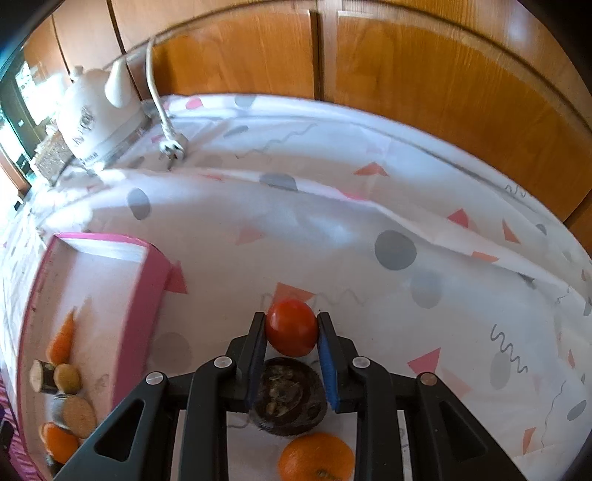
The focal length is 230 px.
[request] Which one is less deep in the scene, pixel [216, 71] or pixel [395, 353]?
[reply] Pixel [395, 353]
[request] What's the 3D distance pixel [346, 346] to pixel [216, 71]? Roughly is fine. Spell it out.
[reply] Thirty-four centimetres
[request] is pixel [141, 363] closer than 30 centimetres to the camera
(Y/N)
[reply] Y
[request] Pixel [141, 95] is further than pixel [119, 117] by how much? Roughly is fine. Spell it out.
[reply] Six centimetres
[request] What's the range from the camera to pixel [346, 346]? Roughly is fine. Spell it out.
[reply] Nine centimetres
